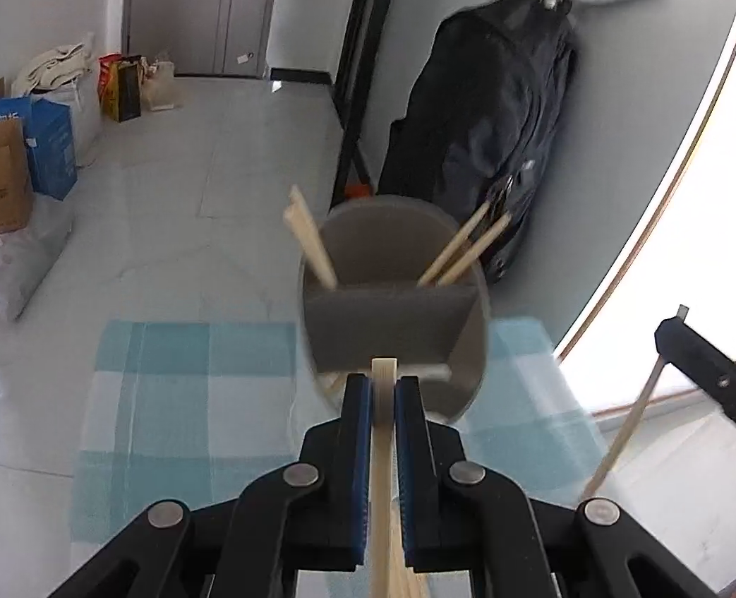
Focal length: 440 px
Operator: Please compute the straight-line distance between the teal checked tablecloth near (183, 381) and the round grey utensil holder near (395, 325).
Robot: 19.0 centimeters
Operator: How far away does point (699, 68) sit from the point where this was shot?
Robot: 28.7 centimeters
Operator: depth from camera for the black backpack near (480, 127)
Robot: 46.4 centimeters
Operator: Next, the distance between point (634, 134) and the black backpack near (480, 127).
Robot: 18.1 centimeters
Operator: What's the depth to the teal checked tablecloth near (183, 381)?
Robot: 33.1 centimeters
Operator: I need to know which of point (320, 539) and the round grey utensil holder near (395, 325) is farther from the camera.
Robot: the round grey utensil holder near (395, 325)
